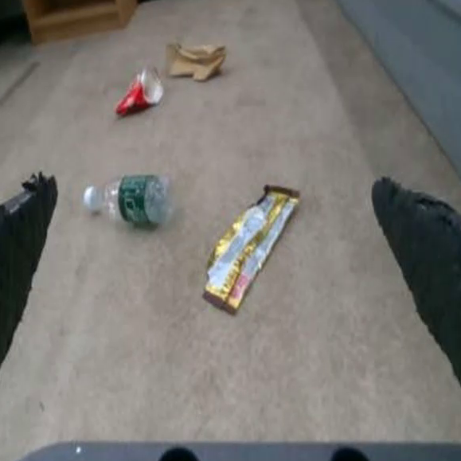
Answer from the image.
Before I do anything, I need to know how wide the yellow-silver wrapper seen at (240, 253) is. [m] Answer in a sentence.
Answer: Edge to edge, the yellow-silver wrapper seen at (240, 253) spans 0.069 metres.
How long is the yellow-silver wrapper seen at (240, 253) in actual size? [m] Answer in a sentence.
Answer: End to end, the yellow-silver wrapper seen at (240, 253) spans about 0.200 metres.
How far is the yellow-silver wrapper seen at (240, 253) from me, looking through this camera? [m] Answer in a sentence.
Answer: Along the camera's viewing axis, the yellow-silver wrapper seen at (240, 253) is 0.553 metres out.
